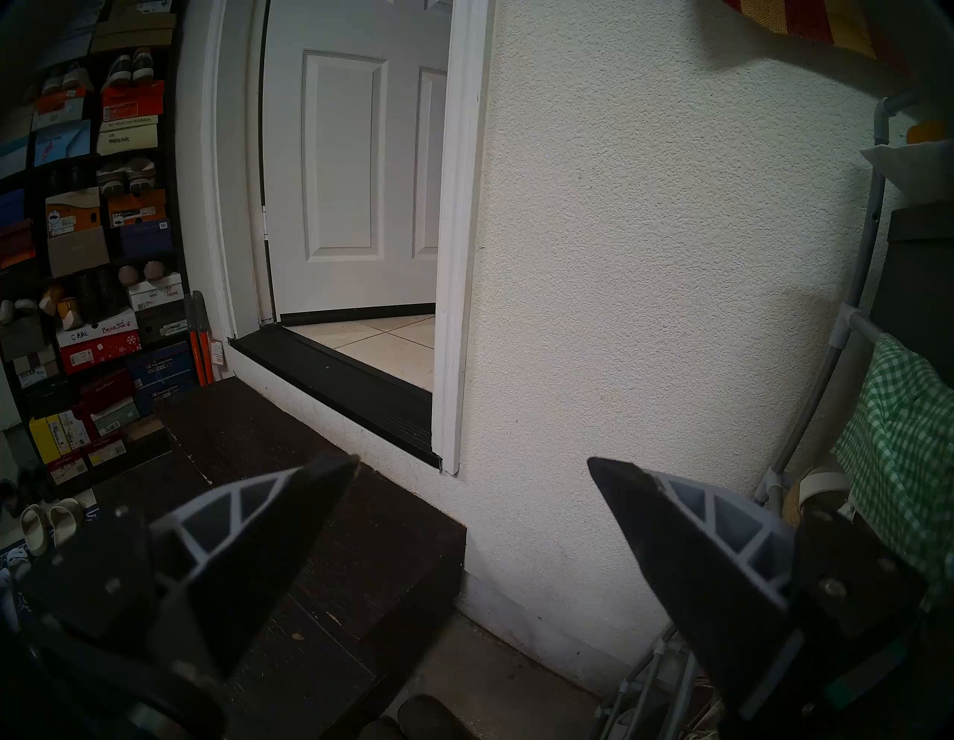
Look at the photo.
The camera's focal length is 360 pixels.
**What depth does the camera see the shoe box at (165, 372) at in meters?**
~1.191 meters.

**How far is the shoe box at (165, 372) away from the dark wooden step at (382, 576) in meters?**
~1.208 meters.

